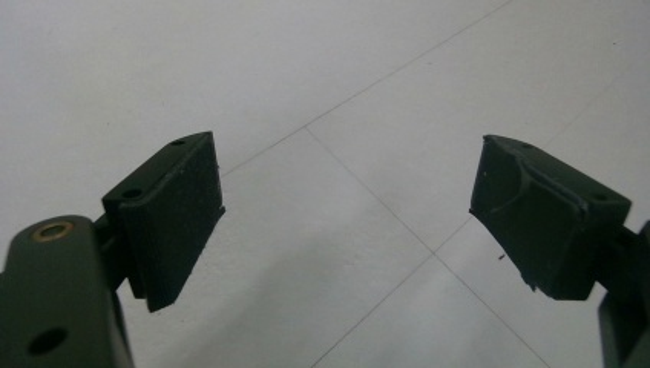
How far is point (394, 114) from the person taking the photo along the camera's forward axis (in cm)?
18.8

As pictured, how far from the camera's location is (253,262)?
143mm

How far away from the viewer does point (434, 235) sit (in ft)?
0.498

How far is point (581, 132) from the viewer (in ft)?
0.604

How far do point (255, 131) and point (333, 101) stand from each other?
4.8cm

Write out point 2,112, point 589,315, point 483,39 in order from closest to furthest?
point 589,315
point 2,112
point 483,39

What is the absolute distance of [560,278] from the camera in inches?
2.81

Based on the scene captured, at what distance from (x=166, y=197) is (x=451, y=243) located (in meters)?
0.122

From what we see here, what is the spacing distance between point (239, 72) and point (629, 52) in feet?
0.832

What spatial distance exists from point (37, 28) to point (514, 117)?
0.307 m

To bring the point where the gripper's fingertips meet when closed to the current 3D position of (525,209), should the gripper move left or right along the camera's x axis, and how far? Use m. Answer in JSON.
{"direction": "right", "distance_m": 0.043}

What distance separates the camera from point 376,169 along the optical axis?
169 millimetres

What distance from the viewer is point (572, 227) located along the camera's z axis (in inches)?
2.62

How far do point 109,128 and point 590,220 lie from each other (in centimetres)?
20.6

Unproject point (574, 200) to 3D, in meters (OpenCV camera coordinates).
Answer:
(0.050, 0.003, 0.066)

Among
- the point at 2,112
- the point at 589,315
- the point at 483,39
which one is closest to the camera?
the point at 589,315

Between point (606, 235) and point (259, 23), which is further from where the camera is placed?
point (259, 23)

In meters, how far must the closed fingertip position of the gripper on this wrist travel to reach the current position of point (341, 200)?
0.054

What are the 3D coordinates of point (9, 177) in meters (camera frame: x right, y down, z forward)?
(-0.153, -0.003, 0.160)

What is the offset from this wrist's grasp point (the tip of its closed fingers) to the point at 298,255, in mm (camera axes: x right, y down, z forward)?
(-17, 36, 38)

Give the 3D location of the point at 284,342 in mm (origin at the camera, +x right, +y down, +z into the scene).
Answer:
(-16, 61, 127)

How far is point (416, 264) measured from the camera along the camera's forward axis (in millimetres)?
145

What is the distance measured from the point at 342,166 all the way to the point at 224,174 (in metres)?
0.059

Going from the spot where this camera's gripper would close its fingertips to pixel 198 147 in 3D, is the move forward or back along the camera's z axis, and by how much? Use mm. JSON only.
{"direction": "back", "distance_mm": 17}

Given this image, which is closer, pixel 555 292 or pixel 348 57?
pixel 555 292

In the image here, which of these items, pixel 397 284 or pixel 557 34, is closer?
pixel 397 284

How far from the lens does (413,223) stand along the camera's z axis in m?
0.154
